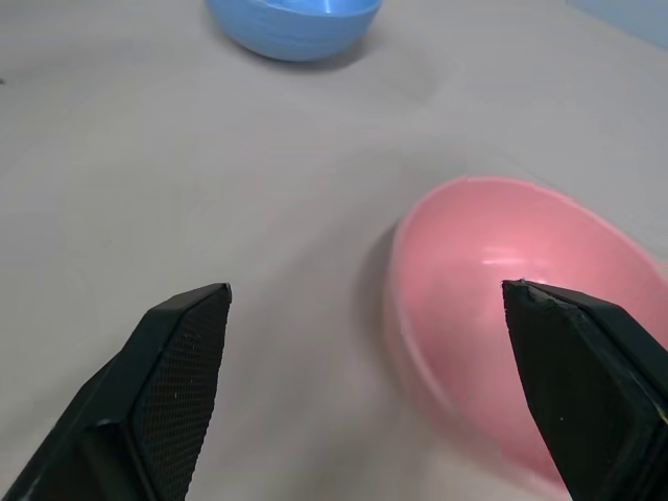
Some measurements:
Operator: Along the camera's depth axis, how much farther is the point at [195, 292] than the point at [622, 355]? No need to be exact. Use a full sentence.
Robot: The point at [195, 292] sits deeper in the scene than the point at [622, 355], by 28 mm.
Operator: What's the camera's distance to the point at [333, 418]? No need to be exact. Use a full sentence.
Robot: The point at [333, 418] lies at roughly 168 mm from the camera.
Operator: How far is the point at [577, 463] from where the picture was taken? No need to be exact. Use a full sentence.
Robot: From the viewpoint of this photo, the point at [577, 463] is 70 mm away.
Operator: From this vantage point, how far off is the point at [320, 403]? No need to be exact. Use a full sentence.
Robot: The point at [320, 403] lies at roughly 170 mm from the camera.
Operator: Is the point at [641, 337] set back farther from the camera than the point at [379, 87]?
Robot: No.
